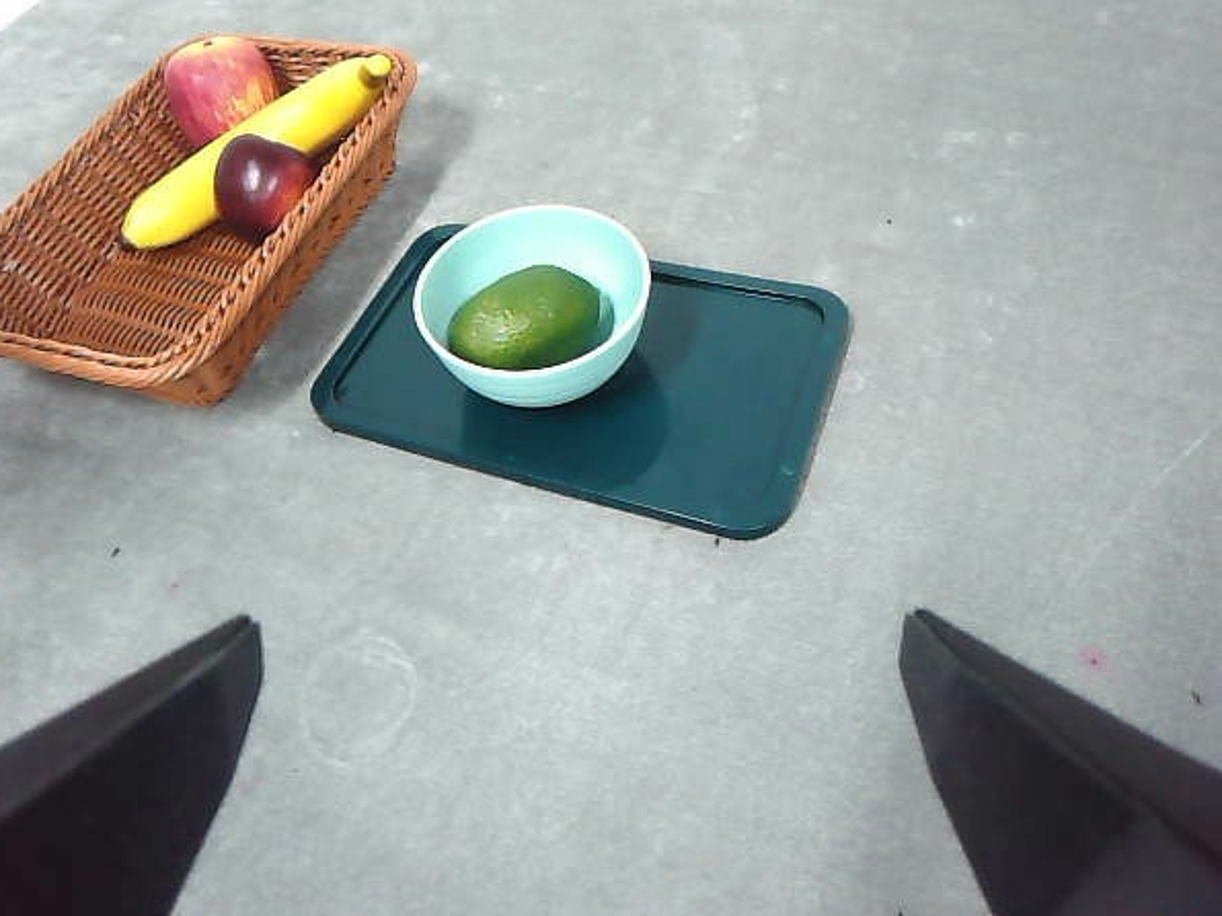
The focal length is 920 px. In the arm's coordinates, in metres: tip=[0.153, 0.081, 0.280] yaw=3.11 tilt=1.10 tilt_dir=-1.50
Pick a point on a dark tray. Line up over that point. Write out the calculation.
Dark tray: at (730, 405)
Going straight down, the gripper lands: below the picture
Error right in the picture ~ 0.030 m
Error up in the picture ~ 0.259 m
Picture right, in the arm's axes = (cos(yaw), sin(yaw)) = (cos(3.11), sin(3.11)) = (-1.000, 0.032)
Picture up, in the arm's axes = (-sin(yaw), cos(yaw)) = (-0.032, -1.000)
Move = error right * picture right + error up * picture up = 0.030 * (-1.000, 0.032) + 0.259 * (-0.032, -1.000) = (-0.038, -0.258) m
Target = tip + move = (0.153, 0.081) + (-0.038, -0.258) = (0.115, -0.177) m
Length of the move = sqrt((-0.038)**2 + (-0.258)**2) = 0.261 m
Lined up before moving (within 0.02 m)? 0.261 >= 0.02, so no
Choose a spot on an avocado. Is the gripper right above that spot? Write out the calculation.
Avocado: at (526, 317)
Going straight down, the gripper lands: below the picture
Error right in the picture ~ -0.065 m
Error up in the picture ~ 0.282 m
Picture right, in the arm's axes = (cos(yaw), sin(yaw)) = (cos(3.11), sin(3.11)) = (-1.000, 0.032)
Picture up, in the arm's axes = (-sin(yaw), cos(yaw)) = (-0.032, -1.000)
Move = error right * picture right + error up * picture up = -0.065 * (-1.000, 0.032) + 0.282 * (-0.032, -1.000) = (0.056, -0.284) m
Target = tip + move = (0.153, 0.081) + (0.056, -0.284) = (0.209, -0.203) m
Length of the move = sqrt(0.056**2 + (-0.284)**2) = 0.289 m
Lined up (within 0.02 m)? 0.289 >= 0.02, so no
